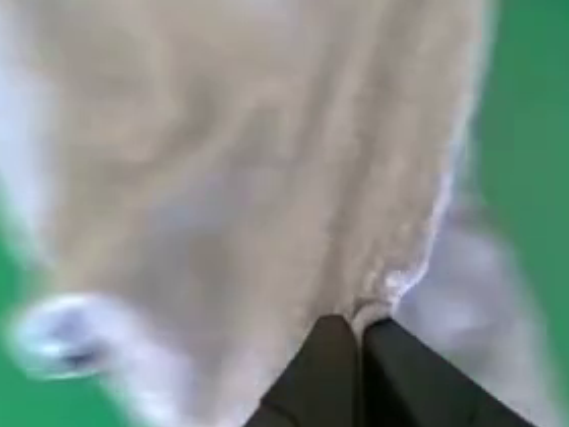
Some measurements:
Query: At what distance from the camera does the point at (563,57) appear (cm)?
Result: I'd estimate 21.9 centimeters.
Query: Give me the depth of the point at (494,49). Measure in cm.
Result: Somewhere near 22.3 centimeters.
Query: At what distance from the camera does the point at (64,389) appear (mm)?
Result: Depth: 240 millimeters.
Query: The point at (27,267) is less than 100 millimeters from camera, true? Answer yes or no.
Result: No.
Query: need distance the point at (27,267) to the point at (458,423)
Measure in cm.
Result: 21.0 centimeters
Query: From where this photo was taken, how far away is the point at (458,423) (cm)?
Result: That's 6.7 centimeters.
